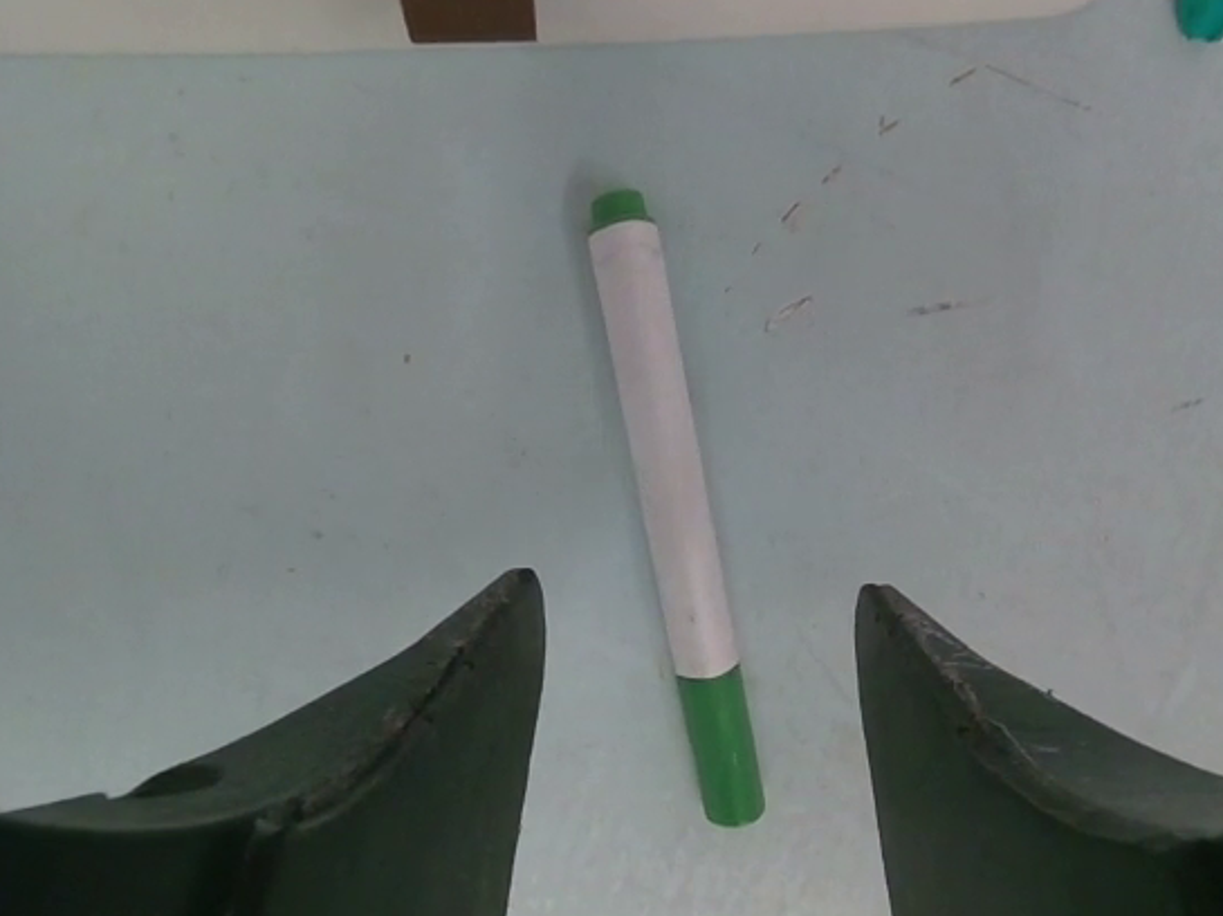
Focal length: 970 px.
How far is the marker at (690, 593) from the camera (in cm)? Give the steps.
True size ≈ 12.4 cm
Opposite edges: (615, 191), (734, 824)
Size in pixels = √((734 - 615)² + (824 - 191)²) = 644 px
Depth = focal length · true size / size in pixels = 970 · 12.4 / 644 = 18.7 cm
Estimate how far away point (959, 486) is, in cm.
19.9
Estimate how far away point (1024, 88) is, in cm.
19.8
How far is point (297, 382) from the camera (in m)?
0.181
